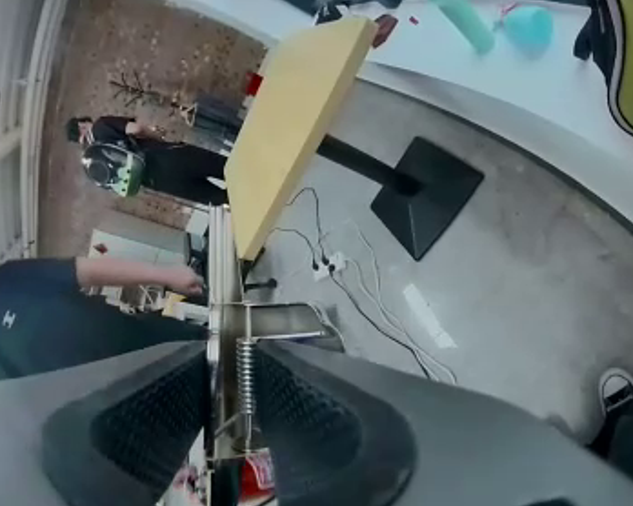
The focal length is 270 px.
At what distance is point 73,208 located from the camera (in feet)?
8.951

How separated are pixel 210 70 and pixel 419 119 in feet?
7.760

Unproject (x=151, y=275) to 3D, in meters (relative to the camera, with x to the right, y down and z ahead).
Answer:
(-0.491, 0.085, 0.743)

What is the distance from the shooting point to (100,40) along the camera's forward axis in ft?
5.615

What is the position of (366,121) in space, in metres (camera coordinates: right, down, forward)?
(0.329, -0.766, 1.565)

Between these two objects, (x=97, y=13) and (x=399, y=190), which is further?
(x=97, y=13)

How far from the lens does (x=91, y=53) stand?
1.747 metres

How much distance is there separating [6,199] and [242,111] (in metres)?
3.409

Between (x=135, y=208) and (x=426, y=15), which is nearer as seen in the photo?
(x=426, y=15)

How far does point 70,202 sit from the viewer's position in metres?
2.661

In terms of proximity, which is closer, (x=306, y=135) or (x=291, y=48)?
(x=306, y=135)

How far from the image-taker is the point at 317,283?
1622 millimetres

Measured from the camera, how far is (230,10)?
4.343 ft

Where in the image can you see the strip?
(226,284)

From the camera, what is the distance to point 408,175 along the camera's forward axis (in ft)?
3.848

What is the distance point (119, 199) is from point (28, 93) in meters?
1.736

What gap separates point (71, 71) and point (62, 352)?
3.213 metres

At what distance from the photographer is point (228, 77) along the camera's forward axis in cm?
251.9
